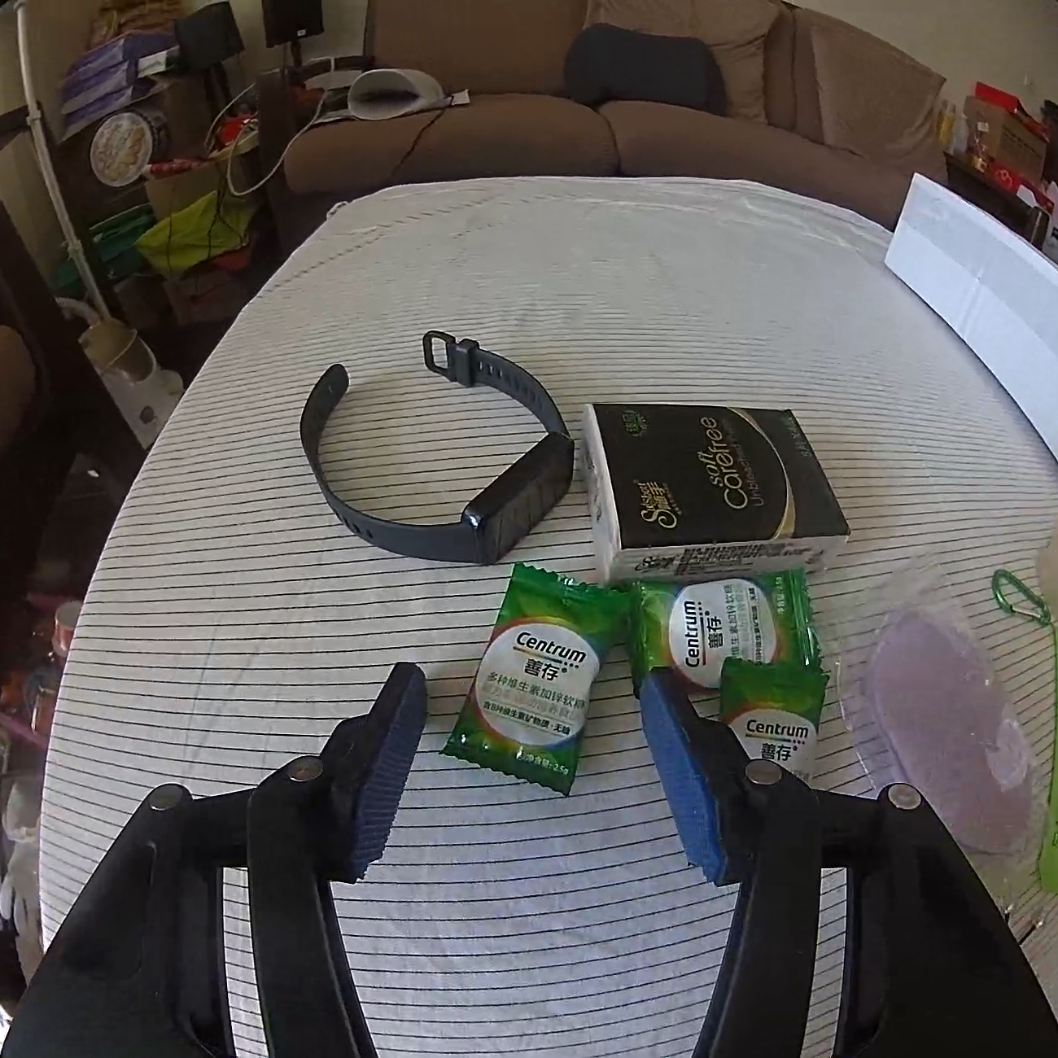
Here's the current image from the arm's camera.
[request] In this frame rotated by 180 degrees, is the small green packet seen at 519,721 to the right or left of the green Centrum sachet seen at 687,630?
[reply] Right
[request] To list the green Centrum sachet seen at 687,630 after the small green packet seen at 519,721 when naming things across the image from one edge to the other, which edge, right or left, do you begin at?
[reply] Left
